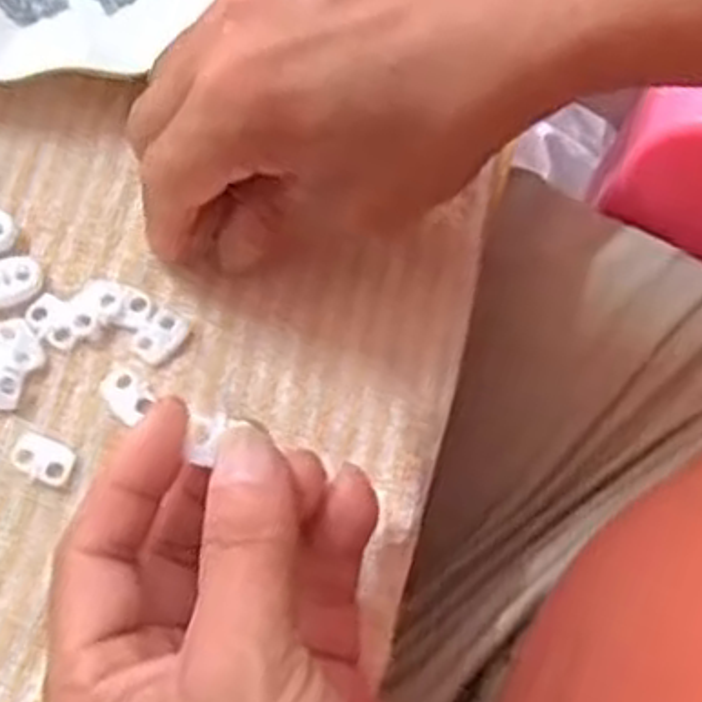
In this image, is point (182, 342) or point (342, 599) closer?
point (342, 599)

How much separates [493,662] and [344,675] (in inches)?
3.62

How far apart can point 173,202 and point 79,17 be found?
0.370 ft

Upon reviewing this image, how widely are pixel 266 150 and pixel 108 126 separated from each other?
0.103m

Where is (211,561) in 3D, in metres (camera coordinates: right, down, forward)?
(-0.032, 0.047, 0.274)

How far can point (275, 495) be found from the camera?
11.15 inches

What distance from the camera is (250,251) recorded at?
1.216 feet

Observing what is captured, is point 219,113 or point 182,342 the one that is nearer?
point 219,113

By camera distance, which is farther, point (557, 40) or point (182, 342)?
point (182, 342)

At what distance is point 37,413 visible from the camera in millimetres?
357

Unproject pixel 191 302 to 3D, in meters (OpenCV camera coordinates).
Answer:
(-0.050, -0.015, 0.374)

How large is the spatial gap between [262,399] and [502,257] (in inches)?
5.18

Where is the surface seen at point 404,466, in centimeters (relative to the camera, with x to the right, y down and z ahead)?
(1.5, 3.3, 36.0)

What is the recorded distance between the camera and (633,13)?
1.017 ft

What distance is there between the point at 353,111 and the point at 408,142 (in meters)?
0.018

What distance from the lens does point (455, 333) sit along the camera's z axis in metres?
0.389

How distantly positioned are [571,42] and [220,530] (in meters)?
0.151

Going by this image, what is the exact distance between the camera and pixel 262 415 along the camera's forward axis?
0.365 metres

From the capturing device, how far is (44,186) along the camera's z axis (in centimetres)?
38.8

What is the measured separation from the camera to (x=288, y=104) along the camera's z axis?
12.04 inches

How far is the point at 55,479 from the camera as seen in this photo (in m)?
0.349
